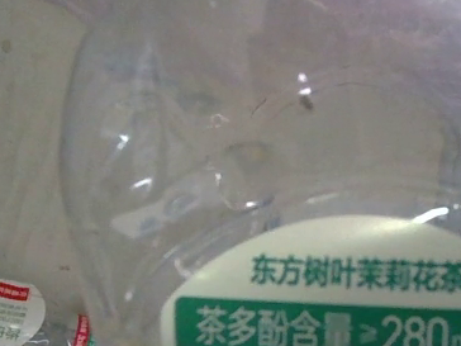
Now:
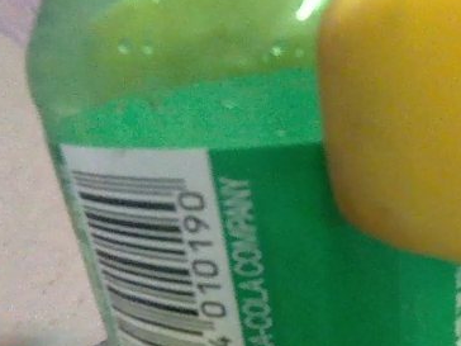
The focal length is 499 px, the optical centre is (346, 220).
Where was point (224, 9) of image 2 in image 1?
out of view
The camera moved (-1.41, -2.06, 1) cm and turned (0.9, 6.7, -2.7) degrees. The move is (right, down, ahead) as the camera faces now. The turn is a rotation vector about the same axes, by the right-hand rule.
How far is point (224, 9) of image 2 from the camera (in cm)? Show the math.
In image 1: out of view, so can't triangulate
Estimated depth ~ 4.7 cm
